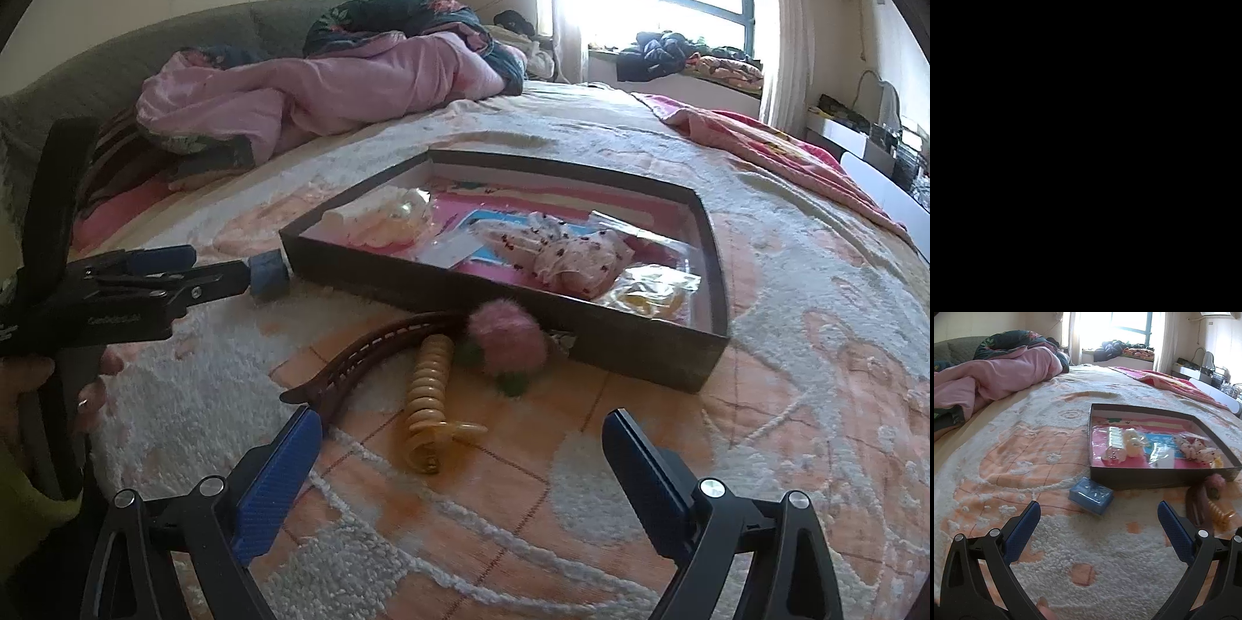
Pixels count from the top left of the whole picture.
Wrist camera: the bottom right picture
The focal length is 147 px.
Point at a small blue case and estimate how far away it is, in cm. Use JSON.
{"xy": [1090, 496], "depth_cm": 14.8}
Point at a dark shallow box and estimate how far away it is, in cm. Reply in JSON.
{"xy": [1165, 478], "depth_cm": 17.5}
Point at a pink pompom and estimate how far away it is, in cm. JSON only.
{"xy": [1217, 481], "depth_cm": 15.9}
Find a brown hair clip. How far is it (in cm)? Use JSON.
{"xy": [1196, 506], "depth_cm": 14.4}
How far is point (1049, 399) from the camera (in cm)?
44.3
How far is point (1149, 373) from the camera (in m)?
1.281
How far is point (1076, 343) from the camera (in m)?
1.833
